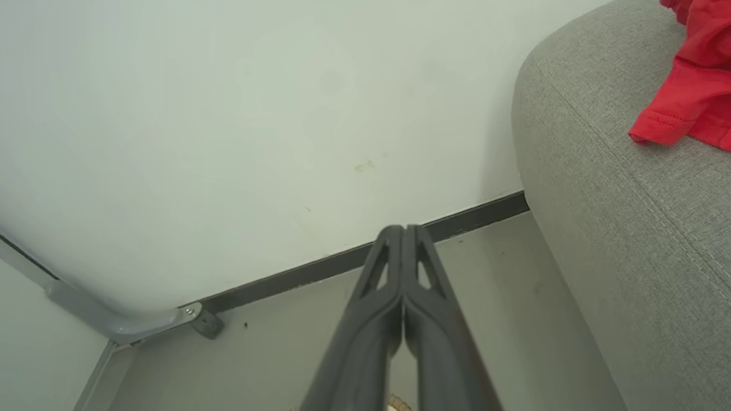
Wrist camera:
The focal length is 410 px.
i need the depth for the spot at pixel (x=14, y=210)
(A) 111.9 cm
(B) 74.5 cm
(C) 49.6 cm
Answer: B
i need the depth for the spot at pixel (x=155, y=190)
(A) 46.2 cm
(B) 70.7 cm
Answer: B
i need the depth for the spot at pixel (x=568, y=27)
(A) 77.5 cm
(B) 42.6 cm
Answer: B
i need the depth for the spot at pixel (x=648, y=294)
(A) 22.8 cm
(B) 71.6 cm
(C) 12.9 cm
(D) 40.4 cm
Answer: A
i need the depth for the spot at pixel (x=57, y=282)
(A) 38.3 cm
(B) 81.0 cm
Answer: B
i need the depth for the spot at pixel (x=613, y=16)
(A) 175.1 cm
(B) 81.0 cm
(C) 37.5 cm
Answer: C
